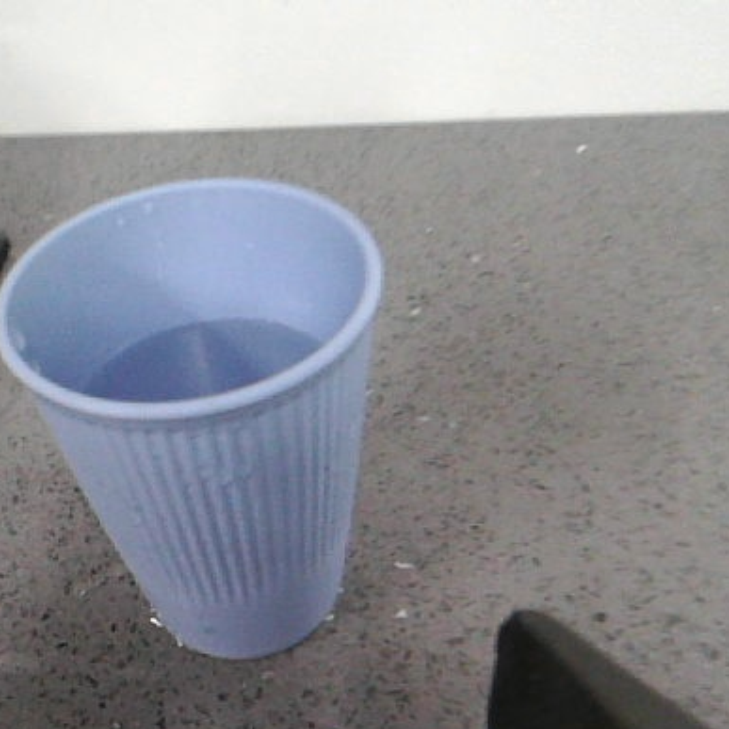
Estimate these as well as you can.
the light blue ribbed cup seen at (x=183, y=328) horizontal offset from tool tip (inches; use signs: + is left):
+0.4
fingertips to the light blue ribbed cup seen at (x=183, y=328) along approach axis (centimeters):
12.0
